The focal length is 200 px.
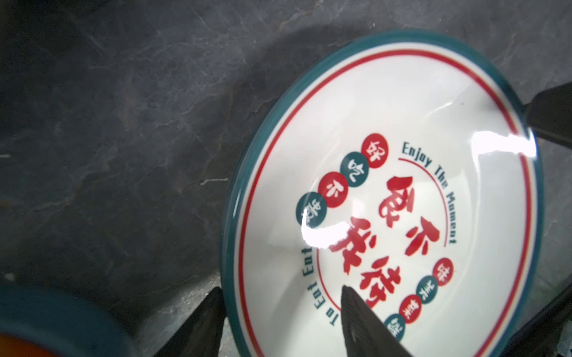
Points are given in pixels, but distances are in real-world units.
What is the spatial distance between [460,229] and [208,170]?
0.168 metres

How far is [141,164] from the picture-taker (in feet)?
0.345

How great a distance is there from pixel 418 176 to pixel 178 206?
0.469 ft

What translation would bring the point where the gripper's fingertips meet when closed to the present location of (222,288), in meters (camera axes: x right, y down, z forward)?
(-0.024, -0.009, -0.011)

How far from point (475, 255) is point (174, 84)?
8.46 inches

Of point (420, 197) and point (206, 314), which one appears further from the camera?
point (420, 197)

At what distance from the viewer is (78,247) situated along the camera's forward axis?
0.101 meters

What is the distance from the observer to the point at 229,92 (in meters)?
0.114

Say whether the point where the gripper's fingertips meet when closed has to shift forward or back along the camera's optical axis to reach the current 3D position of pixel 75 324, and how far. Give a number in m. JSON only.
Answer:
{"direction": "back", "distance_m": 0.019}

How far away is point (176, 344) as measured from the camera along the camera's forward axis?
0.061 meters

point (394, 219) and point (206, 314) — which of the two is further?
point (394, 219)

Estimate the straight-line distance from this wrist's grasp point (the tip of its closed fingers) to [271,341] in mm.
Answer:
21

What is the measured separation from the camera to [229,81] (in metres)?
0.114

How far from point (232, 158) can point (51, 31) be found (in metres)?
0.096

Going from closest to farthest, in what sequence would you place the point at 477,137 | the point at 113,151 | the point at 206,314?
the point at 206,314, the point at 113,151, the point at 477,137

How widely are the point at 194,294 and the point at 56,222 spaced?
7.6 centimetres

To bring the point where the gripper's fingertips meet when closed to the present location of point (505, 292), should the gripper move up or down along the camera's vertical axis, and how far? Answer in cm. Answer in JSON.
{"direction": "down", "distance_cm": 1.8}

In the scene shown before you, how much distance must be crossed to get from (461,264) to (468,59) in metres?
0.120

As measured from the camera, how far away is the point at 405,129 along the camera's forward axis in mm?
116

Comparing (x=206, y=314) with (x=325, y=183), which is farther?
(x=325, y=183)

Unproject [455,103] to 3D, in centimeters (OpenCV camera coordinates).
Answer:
(9.9, -4.2, 11.4)

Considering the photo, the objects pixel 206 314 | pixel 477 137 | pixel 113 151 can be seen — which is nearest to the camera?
pixel 206 314

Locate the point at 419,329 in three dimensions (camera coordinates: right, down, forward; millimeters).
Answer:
(89, 91, 131)

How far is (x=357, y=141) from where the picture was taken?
109 millimetres

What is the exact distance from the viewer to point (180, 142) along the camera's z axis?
0.358 feet

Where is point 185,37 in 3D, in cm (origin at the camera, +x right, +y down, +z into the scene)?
(-5.2, -7.2, 10.6)

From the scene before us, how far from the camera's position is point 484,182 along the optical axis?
0.428ft
